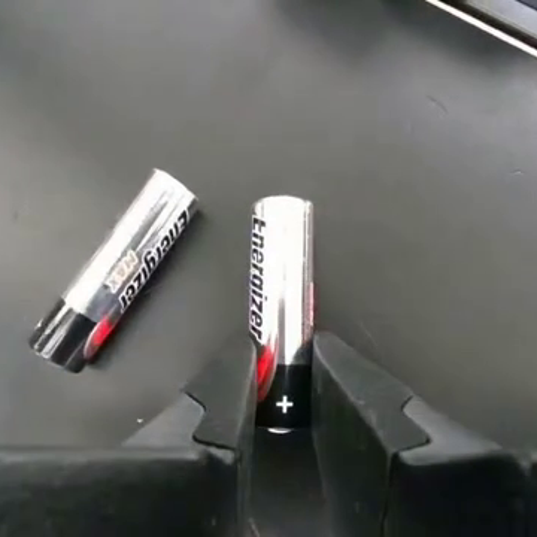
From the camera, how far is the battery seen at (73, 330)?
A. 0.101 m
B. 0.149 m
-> A
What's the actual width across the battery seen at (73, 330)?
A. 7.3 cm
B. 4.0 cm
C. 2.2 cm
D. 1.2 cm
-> D
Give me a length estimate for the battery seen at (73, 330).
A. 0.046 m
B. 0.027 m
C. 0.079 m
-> A
